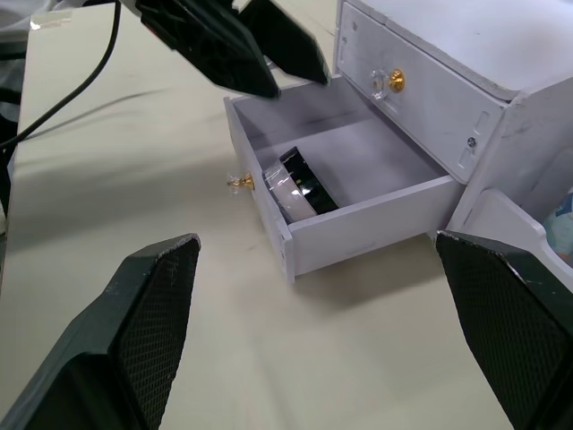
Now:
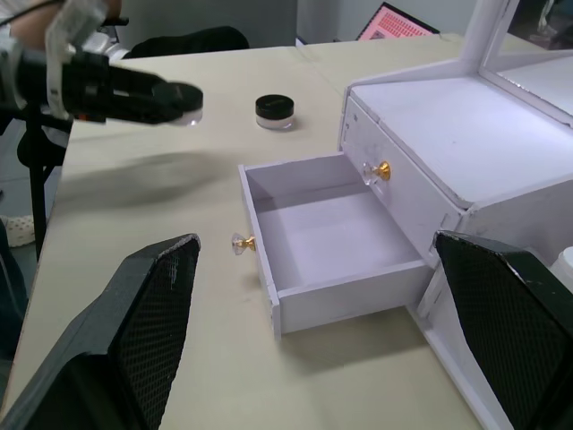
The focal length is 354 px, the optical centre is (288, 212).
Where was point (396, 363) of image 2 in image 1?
[424, 293]
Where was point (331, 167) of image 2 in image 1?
[329, 93]
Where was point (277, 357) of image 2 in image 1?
[293, 301]
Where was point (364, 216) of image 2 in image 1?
[369, 144]
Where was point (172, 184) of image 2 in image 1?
[149, 131]
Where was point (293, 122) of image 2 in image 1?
hidden
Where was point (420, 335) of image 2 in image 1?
hidden
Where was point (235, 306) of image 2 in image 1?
[238, 253]
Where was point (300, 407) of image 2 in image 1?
[326, 350]
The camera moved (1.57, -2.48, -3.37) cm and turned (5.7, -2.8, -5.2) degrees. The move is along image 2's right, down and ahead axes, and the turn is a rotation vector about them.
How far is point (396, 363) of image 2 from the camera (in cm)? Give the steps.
Same point in image 1: (424, 293)
Lens distortion: small
Corrected for the turn = (424, 293) rotated by (-5.7, 2.8, 5.2) degrees = (439, 347)
Parallax in x = 439 - 396 = 43 px
Pixels from centre = 439 - 288 = 151 px
Depth = (focal length * move right - pixels from centre * move ahead) / parallax = (354 * 1.57 - 151 * (-3.37)) / 43 = (555.78 - (-508.87)) / 43 = 1064.65 / 43 = 24.8 cm
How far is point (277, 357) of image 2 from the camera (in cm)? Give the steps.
Same point in image 1: (293, 301)
Lens distortion: small
Corrected for the turn = (293, 301) rotated by (-5.7, 2.8, 5.2) degrees = (301, 341)
Parallax in x = 301 - 277 = 24 px
Pixels from centre = 301 - 288 = 13 px
Depth = (focal length * move right - pixels from centre * move ahead) / parallax = (354 * 1.57 - 13 * (-3.37)) / 24 = (555.78 - (-43.81)) / 24 = 599.59 / 24 = 25.0 cm
